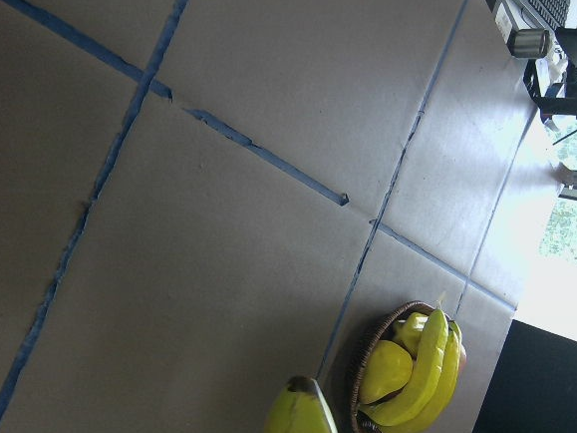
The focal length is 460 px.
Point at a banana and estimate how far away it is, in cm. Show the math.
Location: (407, 404)
Endpoints: (379, 424), (448, 333)
Size in pixels = √((448 − 379)² + (424 − 333)²) = 114 px
Physical size ≈ 16.2 cm
Depth = focal length × physical size / size in pixels = 460 × 16.2 / 114 = 65.4 cm
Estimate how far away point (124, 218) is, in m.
0.38
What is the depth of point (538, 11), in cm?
98.8
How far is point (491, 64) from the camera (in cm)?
79.5
